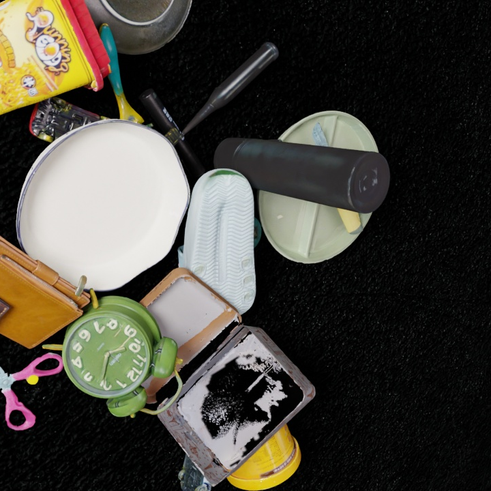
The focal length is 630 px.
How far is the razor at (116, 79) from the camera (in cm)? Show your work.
Opposite edges: (102, 24), (137, 123)
Actual span parallel to the image plane ≈ 12.0 cm
Span in the image = √((137 − 102)² + (123 − 24)²) = 105 px
Depth = focal length × actual span ÷ span in the image = 630 × 12.0 ÷ 105 = 72.0 cm
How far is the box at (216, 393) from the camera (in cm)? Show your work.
Opposite edges: (152, 290), (284, 436)
Actual span parallel to the image plane ≈ 25.8 cm
Span in the image = √((284 − 152)² + (436 − 290)²) = 197 px
Depth = focal length × actual span ÷ span in the image = 630 × 25.8 ÷ 197 = 82.5 cm
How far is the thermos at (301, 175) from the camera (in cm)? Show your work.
Opposite edges: (215, 152), (389, 186)
Actual span parallel to the image plane ≈ 21.7 cm
Span in the image = √((389 − 215)² + (186 − 152)²) = 177 px
Depth = focal length × actual span ÷ span in the image = 630 × 21.7 ÷ 177 = 77.2 cm
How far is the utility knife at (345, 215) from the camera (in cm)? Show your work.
Opposite edges: (313, 127), (358, 233)
Actual span parallel to the image plane ≈ 17.0 cm
Span in the image = √((358 − 313)² + (233 − 127)²) = 115 px
Depth = focal length × actual span ÷ span in the image = 630 × 17.0 ÷ 115 = 93.1 cm
